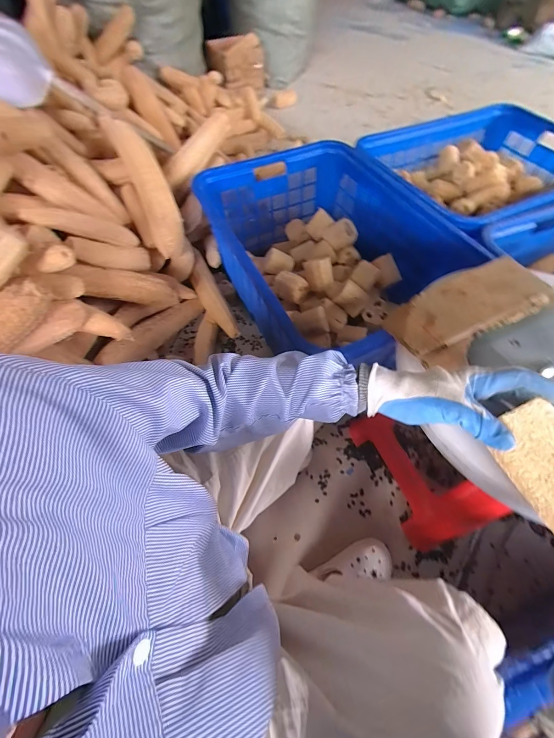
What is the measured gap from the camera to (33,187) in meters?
0.842

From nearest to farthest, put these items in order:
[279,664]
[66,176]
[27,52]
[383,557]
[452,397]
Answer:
1. [452,397]
2. [279,664]
3. [383,557]
4. [66,176]
5. [27,52]

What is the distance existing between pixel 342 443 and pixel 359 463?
0.073 meters

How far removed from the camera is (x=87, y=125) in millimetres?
1304

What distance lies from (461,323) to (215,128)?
1.041 m

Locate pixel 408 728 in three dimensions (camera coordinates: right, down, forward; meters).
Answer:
(0.116, 0.314, 0.287)

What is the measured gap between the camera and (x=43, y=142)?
89.7 centimetres

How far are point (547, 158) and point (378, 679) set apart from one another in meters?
1.831

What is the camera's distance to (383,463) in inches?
36.18

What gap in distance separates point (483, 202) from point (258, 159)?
802 millimetres

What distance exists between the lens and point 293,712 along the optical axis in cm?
33.5

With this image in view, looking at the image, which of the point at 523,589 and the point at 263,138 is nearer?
the point at 523,589

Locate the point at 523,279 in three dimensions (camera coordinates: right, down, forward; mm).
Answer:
(447, -163, 564)

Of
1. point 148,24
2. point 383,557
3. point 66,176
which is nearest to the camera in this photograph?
point 383,557

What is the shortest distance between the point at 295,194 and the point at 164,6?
5.621 feet

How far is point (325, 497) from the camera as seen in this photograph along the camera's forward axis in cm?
87.3

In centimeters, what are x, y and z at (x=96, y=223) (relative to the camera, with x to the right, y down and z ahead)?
(-50.3, -40.7, 87.2)

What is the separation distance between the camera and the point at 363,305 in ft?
3.123

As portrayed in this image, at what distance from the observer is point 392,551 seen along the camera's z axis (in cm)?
81.3

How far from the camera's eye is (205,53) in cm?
203.9

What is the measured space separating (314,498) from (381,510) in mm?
179

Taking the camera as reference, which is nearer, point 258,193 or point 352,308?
point 352,308

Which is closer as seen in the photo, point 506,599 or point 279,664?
point 279,664
